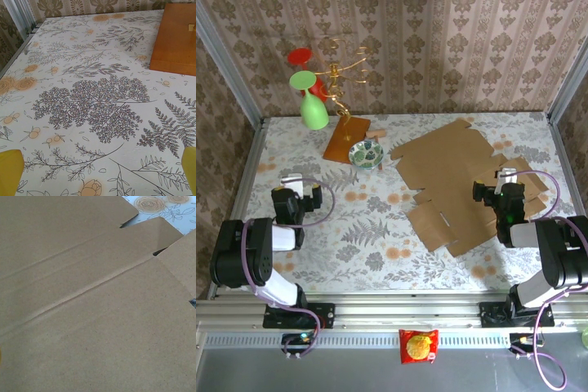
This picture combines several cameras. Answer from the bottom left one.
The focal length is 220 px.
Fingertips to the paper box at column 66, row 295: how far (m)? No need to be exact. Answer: about 0.10 m
